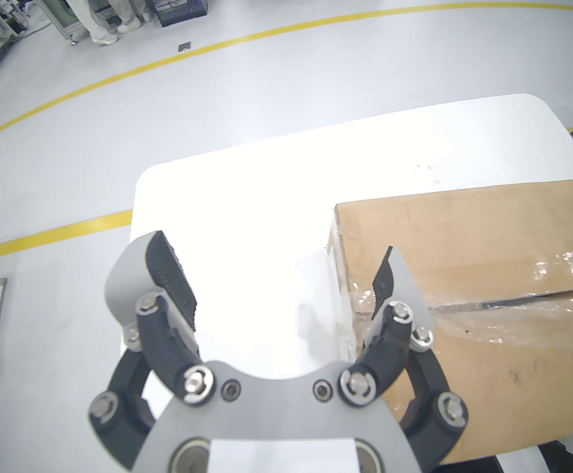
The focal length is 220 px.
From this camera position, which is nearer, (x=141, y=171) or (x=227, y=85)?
(x=141, y=171)

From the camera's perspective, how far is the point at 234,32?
1741 millimetres

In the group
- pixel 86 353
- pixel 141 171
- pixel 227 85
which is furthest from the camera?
pixel 227 85

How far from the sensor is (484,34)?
1.490m

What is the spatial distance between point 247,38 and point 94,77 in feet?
4.711

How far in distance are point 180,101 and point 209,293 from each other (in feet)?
5.474

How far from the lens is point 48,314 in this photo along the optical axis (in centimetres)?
104.5

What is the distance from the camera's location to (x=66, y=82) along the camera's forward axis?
1.788 m

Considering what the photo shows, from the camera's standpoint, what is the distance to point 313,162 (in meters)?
0.458

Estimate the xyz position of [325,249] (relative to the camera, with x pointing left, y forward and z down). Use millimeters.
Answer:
(-70, 394, 24)

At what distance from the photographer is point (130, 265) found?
80 millimetres

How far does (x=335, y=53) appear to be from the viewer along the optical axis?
5.000 ft

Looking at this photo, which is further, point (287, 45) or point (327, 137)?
point (287, 45)

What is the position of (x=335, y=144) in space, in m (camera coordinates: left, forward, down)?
(-0.106, 0.468, -0.200)

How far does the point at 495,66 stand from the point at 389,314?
2253 mm

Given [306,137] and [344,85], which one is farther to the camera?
[344,85]

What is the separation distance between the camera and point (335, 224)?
24.0 cm

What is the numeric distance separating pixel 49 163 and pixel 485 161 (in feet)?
7.950

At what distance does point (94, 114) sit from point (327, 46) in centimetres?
188.2

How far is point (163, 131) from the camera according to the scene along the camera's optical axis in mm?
1412

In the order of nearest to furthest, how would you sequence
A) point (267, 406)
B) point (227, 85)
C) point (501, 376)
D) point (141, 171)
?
1. point (267, 406)
2. point (501, 376)
3. point (141, 171)
4. point (227, 85)

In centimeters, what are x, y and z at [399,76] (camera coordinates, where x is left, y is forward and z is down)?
(-74.5, 139.0, -105.8)

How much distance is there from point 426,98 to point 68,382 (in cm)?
251.4
